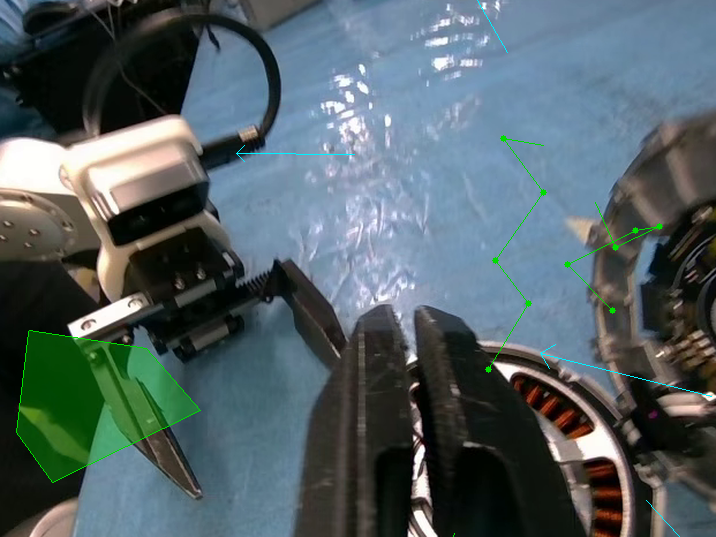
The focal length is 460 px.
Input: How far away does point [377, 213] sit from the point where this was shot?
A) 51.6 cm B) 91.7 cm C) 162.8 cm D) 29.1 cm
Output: D) 29.1 cm
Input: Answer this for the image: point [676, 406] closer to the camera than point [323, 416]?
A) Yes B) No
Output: B) No
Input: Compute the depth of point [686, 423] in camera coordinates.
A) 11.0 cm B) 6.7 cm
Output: A) 11.0 cm
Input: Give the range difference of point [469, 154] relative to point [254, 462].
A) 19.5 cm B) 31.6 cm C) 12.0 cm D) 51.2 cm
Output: C) 12.0 cm
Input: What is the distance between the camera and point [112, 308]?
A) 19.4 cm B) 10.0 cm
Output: A) 19.4 cm
